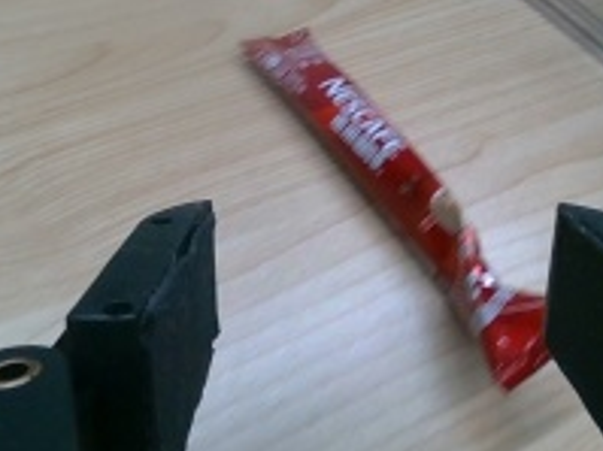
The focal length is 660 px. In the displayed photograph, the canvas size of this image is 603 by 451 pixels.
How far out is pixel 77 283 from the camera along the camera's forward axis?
166 millimetres

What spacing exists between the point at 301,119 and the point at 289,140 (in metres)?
0.01

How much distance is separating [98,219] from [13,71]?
0.07 m

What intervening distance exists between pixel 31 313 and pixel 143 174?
0.168 ft

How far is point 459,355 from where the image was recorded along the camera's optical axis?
0.16 metres

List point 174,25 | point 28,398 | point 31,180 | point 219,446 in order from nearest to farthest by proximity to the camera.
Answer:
point 28,398 → point 219,446 → point 31,180 → point 174,25

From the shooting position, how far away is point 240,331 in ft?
0.53

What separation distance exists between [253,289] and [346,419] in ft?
0.13

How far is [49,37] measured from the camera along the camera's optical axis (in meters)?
0.22

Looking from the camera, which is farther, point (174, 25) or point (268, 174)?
point (174, 25)

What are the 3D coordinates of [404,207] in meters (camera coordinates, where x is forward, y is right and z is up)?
(0.177, 0.028, 0.005)

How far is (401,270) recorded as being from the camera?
7.02 inches

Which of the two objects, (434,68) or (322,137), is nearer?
(322,137)

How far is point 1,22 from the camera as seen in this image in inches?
8.91

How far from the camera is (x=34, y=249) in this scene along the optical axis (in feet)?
0.56

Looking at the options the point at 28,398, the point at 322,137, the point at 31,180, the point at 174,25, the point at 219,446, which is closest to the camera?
the point at 28,398

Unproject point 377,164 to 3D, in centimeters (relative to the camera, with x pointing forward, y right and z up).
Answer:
(18.3, 2.1, 1.7)

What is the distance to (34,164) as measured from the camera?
189mm

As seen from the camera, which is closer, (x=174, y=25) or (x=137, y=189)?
(x=137, y=189)

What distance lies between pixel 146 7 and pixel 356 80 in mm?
82

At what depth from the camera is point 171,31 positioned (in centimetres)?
23.2

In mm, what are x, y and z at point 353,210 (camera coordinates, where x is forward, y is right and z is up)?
(190, 15, 4)

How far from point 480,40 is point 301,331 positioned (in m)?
0.14
